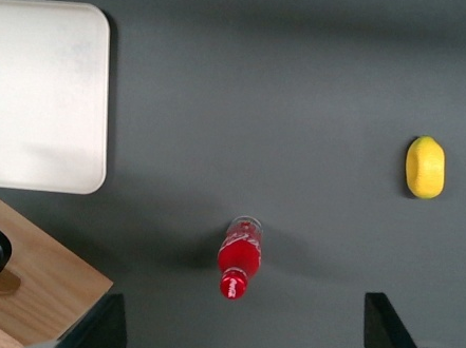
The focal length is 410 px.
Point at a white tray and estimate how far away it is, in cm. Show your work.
Position in the image: (15, 69)
Endpoints: (10, 186), (17, 0)
Size in pixels = √((17 − 10)² + (186 − 0)²) = 186 px
Physical size ≈ 27.2 cm
Depth = focal length × physical size / size in pixels = 410 × 27.2 / 186 = 60.0 cm
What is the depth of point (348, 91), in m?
0.58
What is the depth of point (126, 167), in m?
0.60
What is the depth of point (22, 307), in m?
0.34
